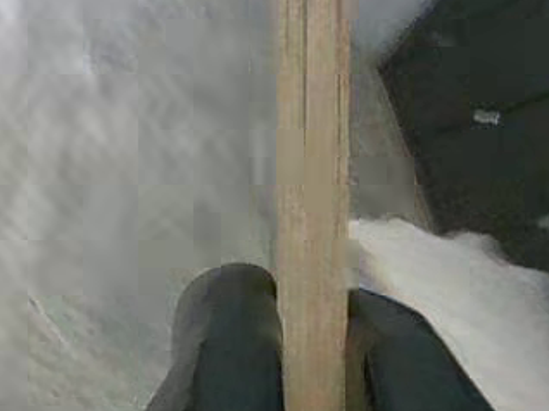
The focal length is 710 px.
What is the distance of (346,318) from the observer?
82 millimetres

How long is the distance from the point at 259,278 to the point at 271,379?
24 mm

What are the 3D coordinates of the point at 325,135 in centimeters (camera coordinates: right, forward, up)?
(0.6, 9.3, 0.9)

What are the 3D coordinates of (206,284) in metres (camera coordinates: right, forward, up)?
(-0.009, 0.091, -0.010)

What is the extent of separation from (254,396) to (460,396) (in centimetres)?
2.1

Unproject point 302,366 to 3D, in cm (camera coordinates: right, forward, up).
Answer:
(0.3, 7.9, -1.8)

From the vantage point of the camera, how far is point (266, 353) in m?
0.070

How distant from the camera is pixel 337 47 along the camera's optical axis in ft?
0.323

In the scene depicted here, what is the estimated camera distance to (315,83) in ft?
0.311

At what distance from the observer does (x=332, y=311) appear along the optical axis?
82 mm

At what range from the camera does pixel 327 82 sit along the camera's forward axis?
95 mm

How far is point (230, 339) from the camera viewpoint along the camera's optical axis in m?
0.070

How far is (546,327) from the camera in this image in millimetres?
697

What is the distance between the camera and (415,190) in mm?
1116
